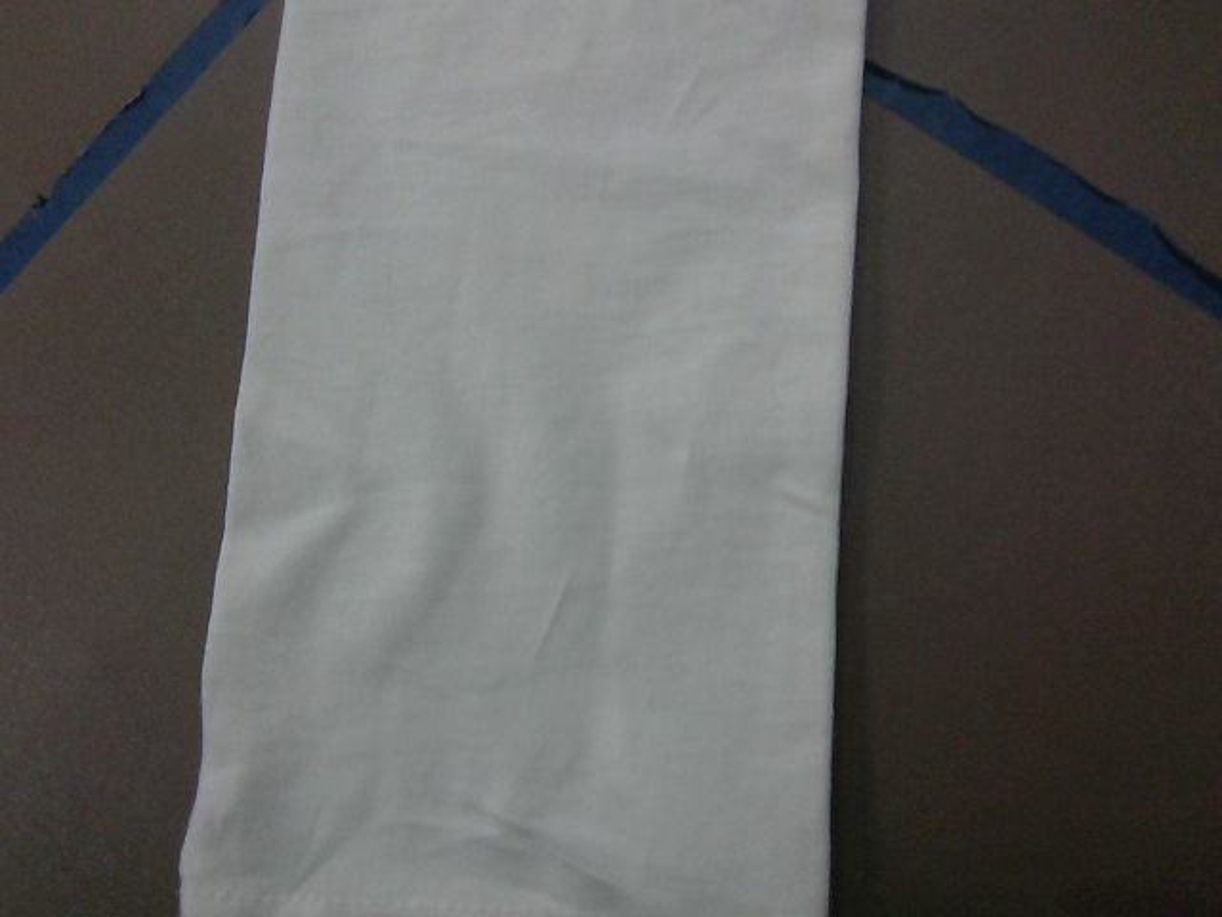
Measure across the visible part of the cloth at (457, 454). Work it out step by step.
Real size ≈ 12.1 cm
Edges: (234, 445), (839, 472)
Size in the image = √((839 - 234)² + (472 - 445)²) = 606 px
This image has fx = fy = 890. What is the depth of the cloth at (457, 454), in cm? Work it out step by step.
Distance = focal length × real size / size in the image = 890 × 12.1 / 606 = 17.8 cm
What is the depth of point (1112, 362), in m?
0.17
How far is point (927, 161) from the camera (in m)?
0.18
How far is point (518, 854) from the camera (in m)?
0.16
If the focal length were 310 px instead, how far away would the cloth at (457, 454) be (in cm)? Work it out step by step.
Distance = focal length × real size / size in the image = 310 × 12.1 / 606 = 6.2 cm
